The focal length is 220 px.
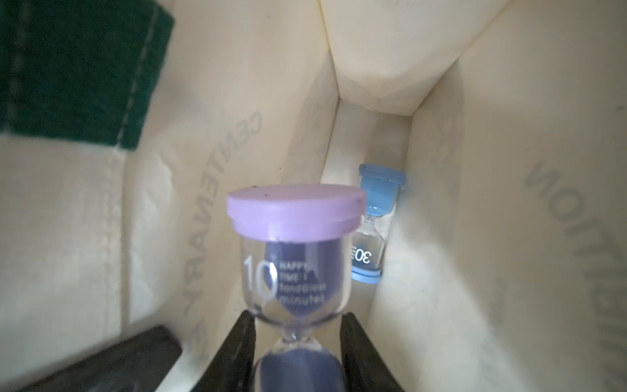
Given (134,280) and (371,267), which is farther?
(371,267)

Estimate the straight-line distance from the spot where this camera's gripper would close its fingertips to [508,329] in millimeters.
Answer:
96

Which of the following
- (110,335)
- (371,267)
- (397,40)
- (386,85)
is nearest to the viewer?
(110,335)

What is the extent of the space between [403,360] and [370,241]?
0.090 m

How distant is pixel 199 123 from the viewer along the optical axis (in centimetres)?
7.3

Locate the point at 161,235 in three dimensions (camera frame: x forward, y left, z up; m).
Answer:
(0.072, 0.047, -0.012)

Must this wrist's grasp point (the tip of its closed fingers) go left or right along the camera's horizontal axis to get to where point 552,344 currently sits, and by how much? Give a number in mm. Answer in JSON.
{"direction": "right", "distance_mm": 98}

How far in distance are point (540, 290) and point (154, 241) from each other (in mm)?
150

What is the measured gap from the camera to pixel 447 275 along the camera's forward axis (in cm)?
14.2

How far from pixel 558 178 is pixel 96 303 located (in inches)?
6.42

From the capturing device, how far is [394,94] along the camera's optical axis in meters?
0.177

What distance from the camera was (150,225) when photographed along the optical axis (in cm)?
6.9

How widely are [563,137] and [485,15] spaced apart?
2.49 inches

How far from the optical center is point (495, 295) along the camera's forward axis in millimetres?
110

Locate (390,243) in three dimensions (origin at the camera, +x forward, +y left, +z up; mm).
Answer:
(211, -83, -42)

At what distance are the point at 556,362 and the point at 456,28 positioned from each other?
144 mm

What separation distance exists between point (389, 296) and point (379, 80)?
17.0cm

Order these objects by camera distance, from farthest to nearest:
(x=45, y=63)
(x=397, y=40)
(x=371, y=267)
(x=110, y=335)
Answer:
(x=371, y=267) > (x=397, y=40) > (x=110, y=335) > (x=45, y=63)

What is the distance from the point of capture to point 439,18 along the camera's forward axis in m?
0.106

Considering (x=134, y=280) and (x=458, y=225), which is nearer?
(x=134, y=280)

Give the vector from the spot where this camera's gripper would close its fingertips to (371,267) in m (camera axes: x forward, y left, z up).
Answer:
(0.109, -0.063, -0.011)

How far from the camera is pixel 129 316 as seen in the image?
6.7 centimetres

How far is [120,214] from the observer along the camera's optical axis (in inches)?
2.42

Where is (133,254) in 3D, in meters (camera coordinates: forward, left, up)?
(0.064, 0.050, -0.016)

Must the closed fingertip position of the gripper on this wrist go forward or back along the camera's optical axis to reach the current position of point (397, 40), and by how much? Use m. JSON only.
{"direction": "forward", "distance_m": 0.026}

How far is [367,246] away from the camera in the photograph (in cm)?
21.0

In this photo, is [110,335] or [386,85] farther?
[386,85]
